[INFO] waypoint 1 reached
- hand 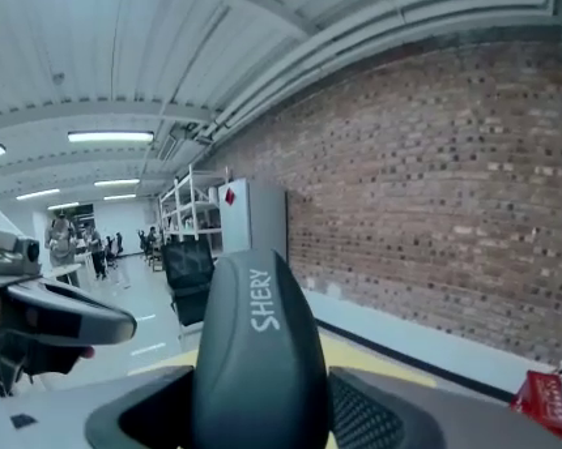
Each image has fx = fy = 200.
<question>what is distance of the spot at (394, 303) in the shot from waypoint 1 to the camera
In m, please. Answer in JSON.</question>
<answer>{"estimate_m": 1.42}</answer>
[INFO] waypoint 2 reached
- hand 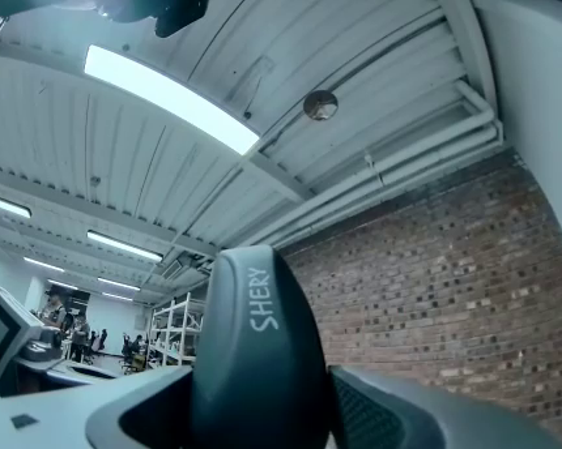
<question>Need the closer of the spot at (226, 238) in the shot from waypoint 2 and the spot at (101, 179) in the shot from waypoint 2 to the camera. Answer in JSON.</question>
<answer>{"estimate": "spot at (101, 179) in the shot from waypoint 2"}</answer>
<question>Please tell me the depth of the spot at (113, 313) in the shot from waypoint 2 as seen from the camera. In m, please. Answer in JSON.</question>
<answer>{"estimate_m": 3.78}</answer>
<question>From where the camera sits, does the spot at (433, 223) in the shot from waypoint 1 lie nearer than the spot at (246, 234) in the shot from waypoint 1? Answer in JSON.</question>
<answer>{"estimate": true}</answer>
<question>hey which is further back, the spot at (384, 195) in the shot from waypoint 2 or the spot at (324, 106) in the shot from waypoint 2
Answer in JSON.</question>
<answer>{"estimate": "spot at (384, 195) in the shot from waypoint 2"}</answer>
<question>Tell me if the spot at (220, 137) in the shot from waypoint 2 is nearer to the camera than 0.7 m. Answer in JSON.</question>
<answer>{"estimate": false}</answer>
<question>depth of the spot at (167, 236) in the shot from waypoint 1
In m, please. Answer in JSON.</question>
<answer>{"estimate_m": 4.64}</answer>
